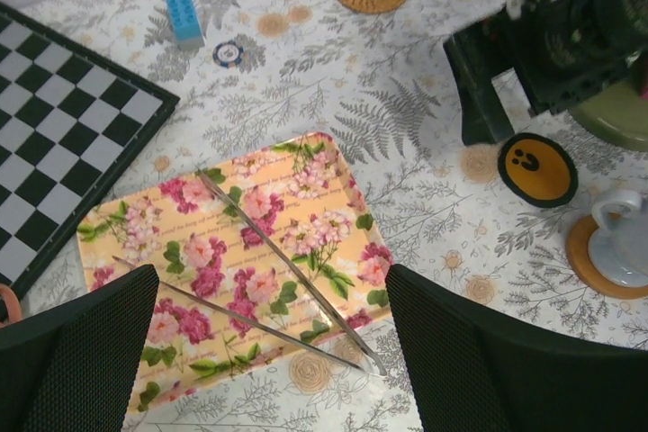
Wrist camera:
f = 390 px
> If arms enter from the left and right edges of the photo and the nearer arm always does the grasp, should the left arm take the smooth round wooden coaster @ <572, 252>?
no
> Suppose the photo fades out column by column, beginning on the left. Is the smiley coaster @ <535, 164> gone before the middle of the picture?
no
